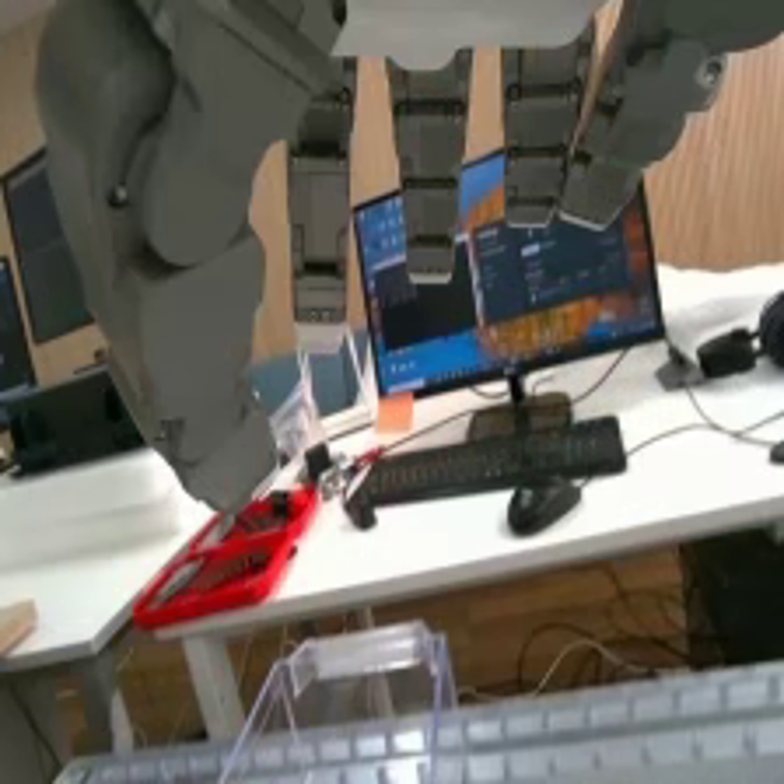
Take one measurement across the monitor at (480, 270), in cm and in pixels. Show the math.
Physical size ≈ 53.6 cm
Edges: (366, 293), (648, 237)
Size in the image = √((648 - 366)² + (293 - 237)²) = 288 px
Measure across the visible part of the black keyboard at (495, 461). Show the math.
Physical size ≈ 43.6 cm
Edges: (366, 479), (622, 444)
Size in the image = √((622 - 366)² + (479 - 444)²) = 258 px
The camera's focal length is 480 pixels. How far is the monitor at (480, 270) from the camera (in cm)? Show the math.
Distance from the camera = focal length × physical size / size in the image = 480 × 53.6 / 288 = 89.3 cm
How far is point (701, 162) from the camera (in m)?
2.149
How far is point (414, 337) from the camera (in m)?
0.985
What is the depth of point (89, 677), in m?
0.703
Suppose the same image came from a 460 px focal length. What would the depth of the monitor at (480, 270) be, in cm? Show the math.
Distance from the camera = focal length × physical size / size in the image = 460 × 53.6 / 288 = 85.6 cm
